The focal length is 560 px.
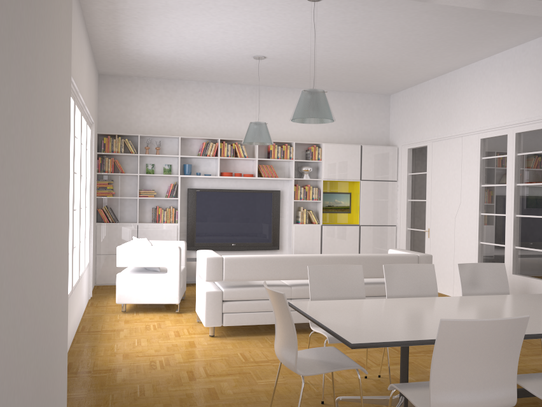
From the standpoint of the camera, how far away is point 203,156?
31.8 feet

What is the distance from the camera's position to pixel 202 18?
6.47 m

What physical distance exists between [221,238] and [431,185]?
3.71m

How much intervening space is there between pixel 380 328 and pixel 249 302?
287 centimetres

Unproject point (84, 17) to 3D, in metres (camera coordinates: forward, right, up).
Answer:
(6.53, -2.14, 2.13)

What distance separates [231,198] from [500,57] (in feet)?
16.0

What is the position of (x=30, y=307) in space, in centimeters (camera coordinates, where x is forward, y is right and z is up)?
(213, -90, -39)

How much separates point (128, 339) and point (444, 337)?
158 inches

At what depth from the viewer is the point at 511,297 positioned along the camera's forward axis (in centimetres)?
436

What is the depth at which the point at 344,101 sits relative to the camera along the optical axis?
10630 millimetres

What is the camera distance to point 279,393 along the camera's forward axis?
4235mm

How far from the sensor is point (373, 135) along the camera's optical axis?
10.8m

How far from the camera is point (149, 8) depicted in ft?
20.2

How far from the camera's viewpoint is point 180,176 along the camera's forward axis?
9548 millimetres

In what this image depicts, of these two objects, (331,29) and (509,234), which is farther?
(509,234)

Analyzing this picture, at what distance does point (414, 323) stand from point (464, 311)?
0.58 meters

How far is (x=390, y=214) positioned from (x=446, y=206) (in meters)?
1.73

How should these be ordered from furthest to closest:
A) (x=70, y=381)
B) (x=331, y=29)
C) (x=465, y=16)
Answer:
(x=331, y=29) > (x=465, y=16) > (x=70, y=381)

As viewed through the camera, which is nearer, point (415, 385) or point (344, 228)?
point (415, 385)

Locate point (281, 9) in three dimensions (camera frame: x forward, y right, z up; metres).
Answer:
(6.10, 0.11, 2.09)

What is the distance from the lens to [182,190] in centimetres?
984

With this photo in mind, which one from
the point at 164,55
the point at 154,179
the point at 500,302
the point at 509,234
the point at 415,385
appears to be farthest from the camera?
the point at 154,179

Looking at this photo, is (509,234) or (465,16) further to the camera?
(509,234)
